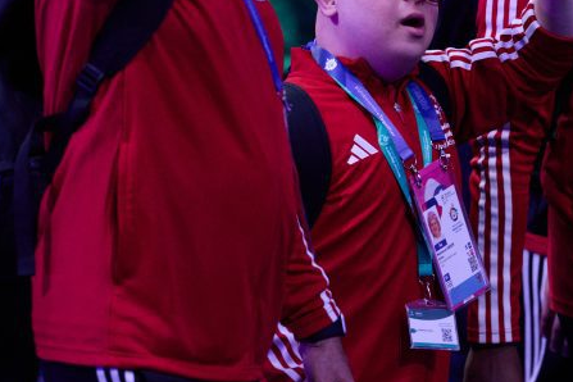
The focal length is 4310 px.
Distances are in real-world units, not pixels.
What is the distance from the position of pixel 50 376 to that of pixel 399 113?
1361mm

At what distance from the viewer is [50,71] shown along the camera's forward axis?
660 centimetres

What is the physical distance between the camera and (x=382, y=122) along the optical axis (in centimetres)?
780

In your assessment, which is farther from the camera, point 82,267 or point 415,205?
point 415,205

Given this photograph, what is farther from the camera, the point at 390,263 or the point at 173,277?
the point at 390,263

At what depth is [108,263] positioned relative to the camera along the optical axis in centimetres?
650

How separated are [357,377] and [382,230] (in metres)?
0.27

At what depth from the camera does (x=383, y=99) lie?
7.91m

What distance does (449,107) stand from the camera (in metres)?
8.09

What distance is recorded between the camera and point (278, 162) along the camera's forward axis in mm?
6734

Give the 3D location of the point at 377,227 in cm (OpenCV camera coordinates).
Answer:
(16, 7, 773)

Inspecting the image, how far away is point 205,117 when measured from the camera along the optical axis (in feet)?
21.5

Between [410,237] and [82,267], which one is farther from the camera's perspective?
[410,237]

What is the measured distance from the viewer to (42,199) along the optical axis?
6.66m

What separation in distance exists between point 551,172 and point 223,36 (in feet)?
5.64

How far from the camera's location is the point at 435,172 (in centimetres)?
784

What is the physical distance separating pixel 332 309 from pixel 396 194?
0.62 meters

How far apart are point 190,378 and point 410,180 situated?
131 centimetres

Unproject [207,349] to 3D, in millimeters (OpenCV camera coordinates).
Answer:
(-121, 241, 6568)

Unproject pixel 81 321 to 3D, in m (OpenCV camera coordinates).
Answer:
(-0.31, 0.20, 6.56)

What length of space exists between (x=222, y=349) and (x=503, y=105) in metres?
1.51
